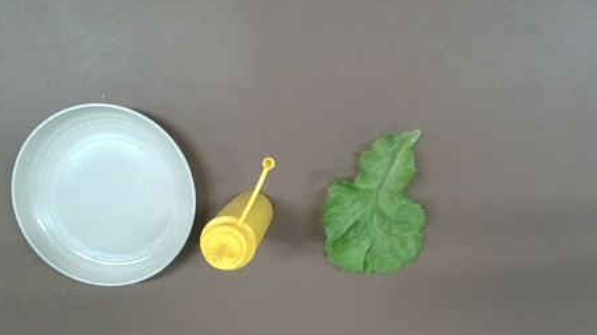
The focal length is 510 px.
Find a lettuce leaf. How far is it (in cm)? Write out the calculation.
Pixel: (373, 225)
Edges: (369, 147), (377, 271)
Size in the image = √((377 - 369)² + (271 - 147)²) = 124 px
Actual size ≈ 13.9 cm
Depth = focal length × actual size / size in the image = 510 × 13.9 / 124 = 57.2 cm
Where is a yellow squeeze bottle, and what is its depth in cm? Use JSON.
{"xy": [233, 235], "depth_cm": 41.8}
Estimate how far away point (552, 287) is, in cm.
58.1
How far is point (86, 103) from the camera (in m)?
0.530
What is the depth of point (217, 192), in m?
0.568
